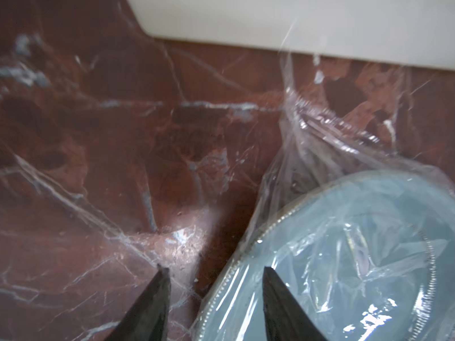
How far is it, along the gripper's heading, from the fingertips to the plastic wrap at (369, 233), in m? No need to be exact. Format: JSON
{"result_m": 0.04}
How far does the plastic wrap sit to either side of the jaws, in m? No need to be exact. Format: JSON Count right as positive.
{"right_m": 0.11}
